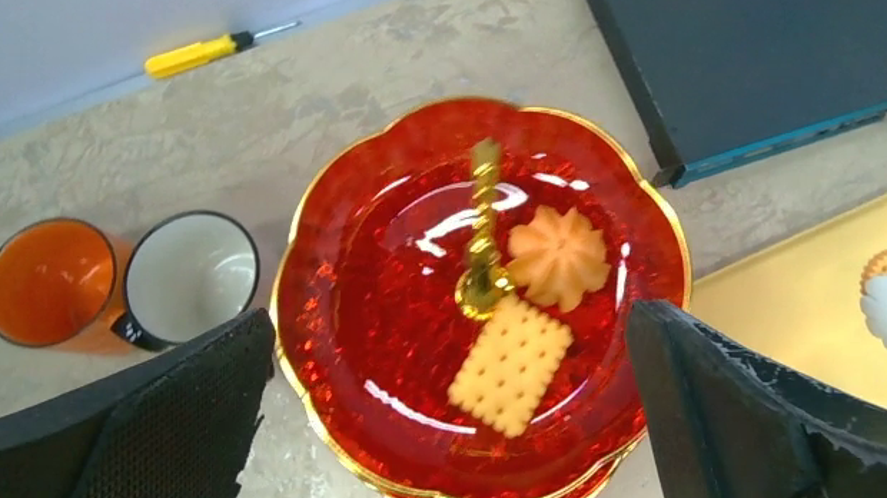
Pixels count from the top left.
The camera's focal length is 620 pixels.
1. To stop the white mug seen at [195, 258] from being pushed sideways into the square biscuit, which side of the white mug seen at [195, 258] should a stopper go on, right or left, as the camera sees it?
Right
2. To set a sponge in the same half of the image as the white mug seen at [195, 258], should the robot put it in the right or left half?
Left
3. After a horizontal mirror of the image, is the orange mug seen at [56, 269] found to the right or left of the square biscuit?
Right
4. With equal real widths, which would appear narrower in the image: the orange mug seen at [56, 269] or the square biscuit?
The orange mug
